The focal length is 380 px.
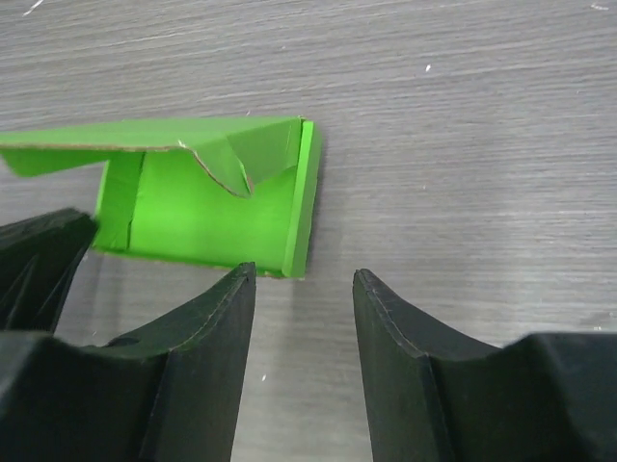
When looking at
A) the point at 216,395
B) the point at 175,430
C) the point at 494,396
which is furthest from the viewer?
the point at 216,395

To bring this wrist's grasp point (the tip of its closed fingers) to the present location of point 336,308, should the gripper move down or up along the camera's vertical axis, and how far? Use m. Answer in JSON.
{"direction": "down", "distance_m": 0.025}

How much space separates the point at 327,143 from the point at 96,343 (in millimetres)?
191

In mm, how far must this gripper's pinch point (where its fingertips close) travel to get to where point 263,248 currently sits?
76

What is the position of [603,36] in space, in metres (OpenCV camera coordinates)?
(0.160, -0.106, 0.204)

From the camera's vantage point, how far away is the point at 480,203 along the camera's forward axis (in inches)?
7.99

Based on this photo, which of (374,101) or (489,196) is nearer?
(489,196)

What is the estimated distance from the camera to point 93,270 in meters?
0.246

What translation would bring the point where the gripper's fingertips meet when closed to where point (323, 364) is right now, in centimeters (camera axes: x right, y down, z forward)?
(1.0, 5.5, 5.7)

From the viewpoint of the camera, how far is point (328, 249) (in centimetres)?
21.6

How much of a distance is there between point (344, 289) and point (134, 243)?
13.7 centimetres

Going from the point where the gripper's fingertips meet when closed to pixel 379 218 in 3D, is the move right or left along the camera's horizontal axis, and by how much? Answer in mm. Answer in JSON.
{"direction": "right", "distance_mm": 42}

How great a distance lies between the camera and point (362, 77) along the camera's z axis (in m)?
0.229

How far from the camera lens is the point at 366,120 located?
224 millimetres

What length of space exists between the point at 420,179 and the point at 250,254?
107 millimetres

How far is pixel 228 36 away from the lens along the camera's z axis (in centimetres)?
25.4

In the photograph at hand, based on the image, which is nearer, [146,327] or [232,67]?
[146,327]

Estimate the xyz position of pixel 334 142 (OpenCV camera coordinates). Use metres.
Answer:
(0.014, -0.053, 0.226)

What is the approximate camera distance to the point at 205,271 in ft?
0.753

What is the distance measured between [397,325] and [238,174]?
0.296 ft

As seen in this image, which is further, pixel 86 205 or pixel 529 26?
pixel 86 205

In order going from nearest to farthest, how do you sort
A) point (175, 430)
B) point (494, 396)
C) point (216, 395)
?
point (494, 396)
point (175, 430)
point (216, 395)

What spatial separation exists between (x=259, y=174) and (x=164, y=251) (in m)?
0.104

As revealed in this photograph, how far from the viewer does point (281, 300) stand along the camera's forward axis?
0.712 feet

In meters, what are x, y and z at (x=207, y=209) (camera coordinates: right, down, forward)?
(-0.063, -0.013, 0.233)

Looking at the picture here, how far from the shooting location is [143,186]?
9.67 inches

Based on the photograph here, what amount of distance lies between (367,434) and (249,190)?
0.463 feet
